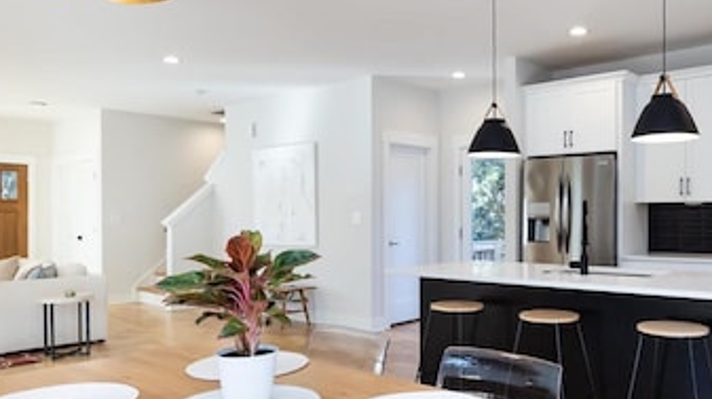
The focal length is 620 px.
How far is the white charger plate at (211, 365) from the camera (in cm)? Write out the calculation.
Endpoints: (185, 370), (309, 361)
Physical size ~ 40.0 cm
Apparent size = sqrt((309 - 185)**2 + (370 - 361)**2) = 124 px
Depth = focal length * physical size / apparent size = 620 * 40.0 / 124 = 200.0 cm
